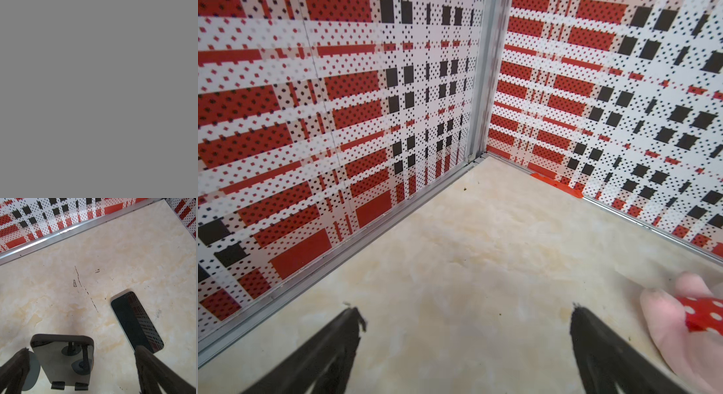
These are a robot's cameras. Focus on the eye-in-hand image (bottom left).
Is the target, the dark phone seen at (59, 369), left or right of where the fingers are? Reply in plain English.
Horizontally, the dark phone seen at (59, 369) is offset from the gripper to the left.
how far do the fingers have to go forward to get to the dark phone seen at (59, 369)
Answer in centimetres. Reply in plain English.
The dark phone seen at (59, 369) lies ahead of the gripper tips, along the gripper axis, by 3.8 cm.
In the wrist camera's image, what's the vertical gap between the dark phone seen at (59, 369) and the gripper's pointing direction (centimetres)? Reply in plain English.
In the gripper's frame, the dark phone seen at (59, 369) sits relative to its pointing line, up or down, at 8.1 cm down.
